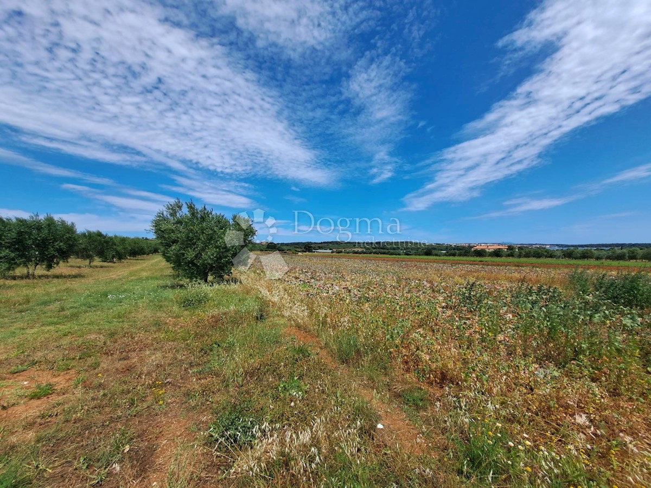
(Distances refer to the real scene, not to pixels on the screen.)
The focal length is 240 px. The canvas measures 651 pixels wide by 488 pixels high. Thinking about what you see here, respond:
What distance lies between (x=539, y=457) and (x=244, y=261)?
21783mm

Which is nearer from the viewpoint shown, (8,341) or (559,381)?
(559,381)

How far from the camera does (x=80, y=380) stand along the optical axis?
4625 mm

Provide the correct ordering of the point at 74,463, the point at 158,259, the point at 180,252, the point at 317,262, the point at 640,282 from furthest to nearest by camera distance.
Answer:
the point at 158,259
the point at 317,262
the point at 180,252
the point at 640,282
the point at 74,463

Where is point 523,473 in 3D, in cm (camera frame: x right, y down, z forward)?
(226, 262, 271)

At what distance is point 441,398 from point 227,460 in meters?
3.59

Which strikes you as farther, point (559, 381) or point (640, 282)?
point (640, 282)

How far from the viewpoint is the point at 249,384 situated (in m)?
4.50

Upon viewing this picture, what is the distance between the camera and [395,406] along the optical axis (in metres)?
4.07

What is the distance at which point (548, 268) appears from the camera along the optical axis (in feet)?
101

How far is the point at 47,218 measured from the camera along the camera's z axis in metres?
24.9

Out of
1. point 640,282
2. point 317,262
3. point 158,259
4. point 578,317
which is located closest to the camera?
point 578,317

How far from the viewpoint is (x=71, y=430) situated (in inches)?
131

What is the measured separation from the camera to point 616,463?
2.64m

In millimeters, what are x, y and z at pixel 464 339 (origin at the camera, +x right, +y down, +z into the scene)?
(3533, 2431, 6016)

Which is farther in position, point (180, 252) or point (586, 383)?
point (180, 252)

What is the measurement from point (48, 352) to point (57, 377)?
67.4 inches

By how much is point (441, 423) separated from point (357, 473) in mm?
1744

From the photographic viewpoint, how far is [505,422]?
11.4ft

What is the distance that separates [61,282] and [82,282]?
157 centimetres

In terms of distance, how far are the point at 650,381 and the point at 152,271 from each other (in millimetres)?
37202

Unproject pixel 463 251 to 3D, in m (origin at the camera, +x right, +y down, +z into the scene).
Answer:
(39.70, 2.26, 68.12)

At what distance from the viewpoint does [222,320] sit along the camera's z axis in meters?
8.02
